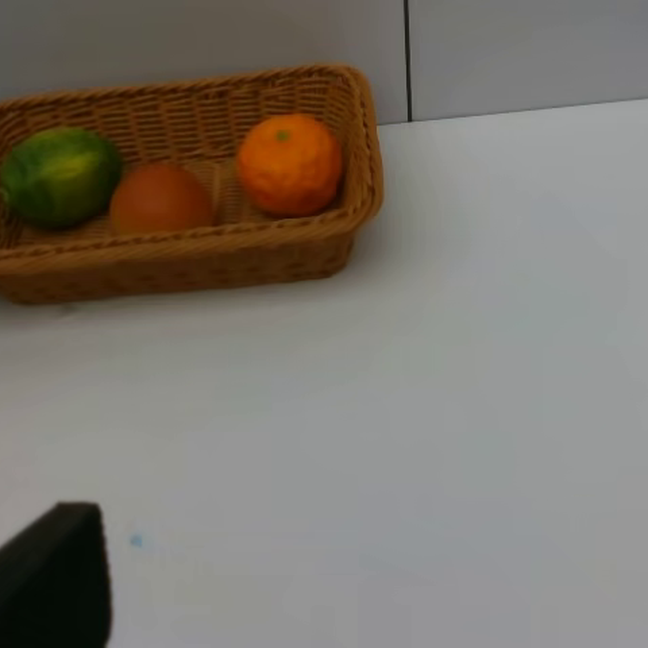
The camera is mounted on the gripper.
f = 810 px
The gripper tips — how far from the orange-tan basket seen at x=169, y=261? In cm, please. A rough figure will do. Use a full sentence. The orange-tan basket seen at x=169, y=261 sits 43 centimeters from the gripper's fingertips.
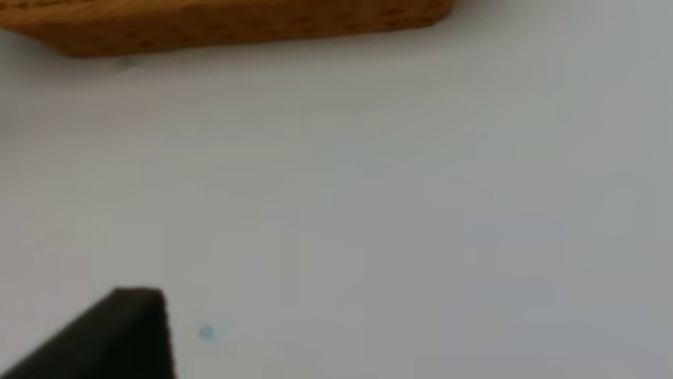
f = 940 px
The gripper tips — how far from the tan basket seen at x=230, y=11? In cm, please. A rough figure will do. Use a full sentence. The tan basket seen at x=230, y=11 sits 44 centimeters from the gripper's fingertips.
